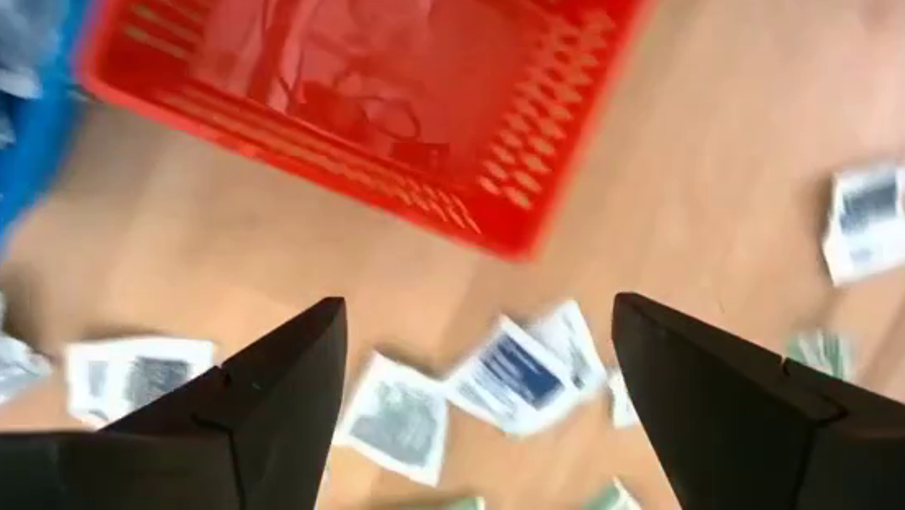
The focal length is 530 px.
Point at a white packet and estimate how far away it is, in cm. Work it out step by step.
Position in the image: (392, 427)
Edge pixels: (353, 398), (445, 439)
Apparent span = sqrt((445 - 353)**2 + (439 - 398)**2) = 101 px
True span ~ 4.9 cm
Distance from the camera = focal length * true span / apparent span = 530 * 4.9 / 101 = 25.7 cm
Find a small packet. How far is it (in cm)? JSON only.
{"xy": [873, 238], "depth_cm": 27.0}
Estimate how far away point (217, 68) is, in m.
0.203
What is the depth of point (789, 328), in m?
0.277
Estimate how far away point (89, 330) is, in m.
0.215
